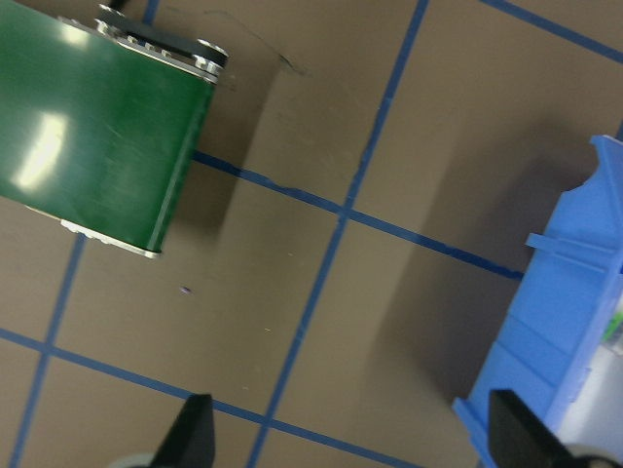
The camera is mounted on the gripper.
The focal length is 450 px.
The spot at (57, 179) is 71 mm above the work surface.
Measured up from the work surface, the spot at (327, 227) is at 0 mm.
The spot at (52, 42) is 68 mm above the work surface.
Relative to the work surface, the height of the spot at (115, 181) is 70 mm.
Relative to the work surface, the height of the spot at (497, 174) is 0 mm.
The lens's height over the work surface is 450 mm.
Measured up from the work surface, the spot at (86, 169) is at 71 mm.
